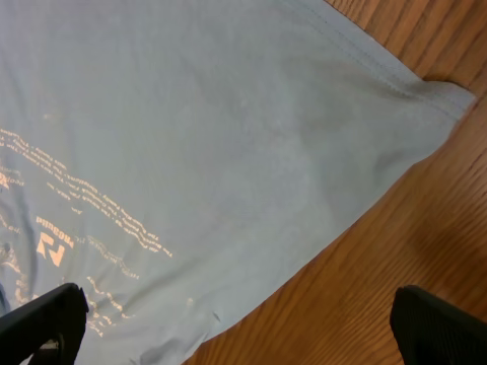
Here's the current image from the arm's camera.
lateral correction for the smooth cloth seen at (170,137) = left
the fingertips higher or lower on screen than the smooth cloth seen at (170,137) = lower
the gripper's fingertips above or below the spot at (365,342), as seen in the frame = above
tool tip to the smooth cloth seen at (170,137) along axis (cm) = 19.0
